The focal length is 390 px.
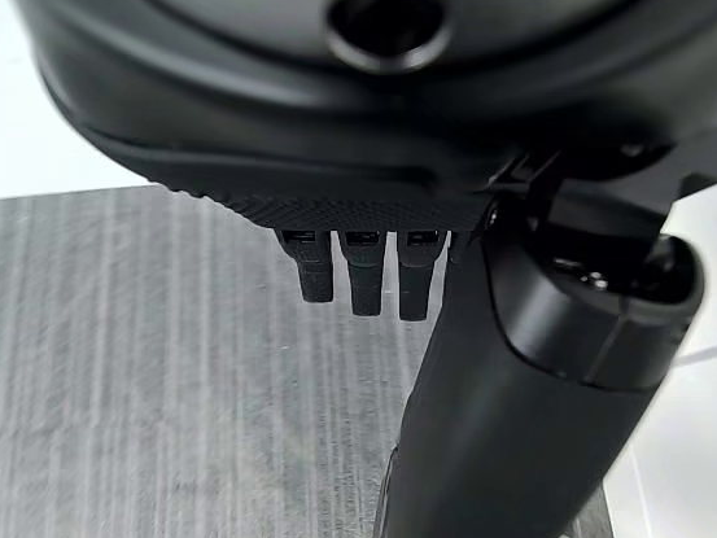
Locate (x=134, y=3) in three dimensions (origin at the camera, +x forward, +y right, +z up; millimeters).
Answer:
(46, -24, 28)

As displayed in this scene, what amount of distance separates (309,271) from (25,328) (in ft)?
2.347

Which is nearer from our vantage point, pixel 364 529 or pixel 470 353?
pixel 470 353

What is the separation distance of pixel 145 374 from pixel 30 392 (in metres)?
0.169

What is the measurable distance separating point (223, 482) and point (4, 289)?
18.67 inches

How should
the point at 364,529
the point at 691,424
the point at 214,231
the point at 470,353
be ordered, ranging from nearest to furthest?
1. the point at 470,353
2. the point at 691,424
3. the point at 364,529
4. the point at 214,231

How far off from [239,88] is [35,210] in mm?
861

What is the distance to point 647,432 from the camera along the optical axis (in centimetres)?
40.0

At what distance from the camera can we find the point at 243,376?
61.1 cm

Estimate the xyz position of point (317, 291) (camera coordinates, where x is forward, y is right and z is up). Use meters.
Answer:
(0.167, -0.017, -0.010)

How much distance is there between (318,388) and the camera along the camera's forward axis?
23.46 inches

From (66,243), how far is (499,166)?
817mm

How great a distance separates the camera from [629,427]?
0.054 m

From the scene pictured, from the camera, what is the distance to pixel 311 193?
2.64 inches

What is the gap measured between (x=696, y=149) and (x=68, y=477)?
0.769 metres

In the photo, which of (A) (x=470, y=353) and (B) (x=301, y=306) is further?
(B) (x=301, y=306)

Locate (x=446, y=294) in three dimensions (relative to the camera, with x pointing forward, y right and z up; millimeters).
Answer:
(68, 16, -5)

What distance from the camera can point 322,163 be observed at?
0.188 ft

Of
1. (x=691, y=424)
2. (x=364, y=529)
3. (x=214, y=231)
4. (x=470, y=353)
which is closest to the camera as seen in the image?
(x=470, y=353)

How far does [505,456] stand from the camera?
0.060 meters

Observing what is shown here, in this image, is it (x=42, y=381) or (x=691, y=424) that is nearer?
(x=691, y=424)

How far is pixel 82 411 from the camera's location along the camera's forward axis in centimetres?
61.0

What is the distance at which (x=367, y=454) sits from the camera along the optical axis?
559 millimetres
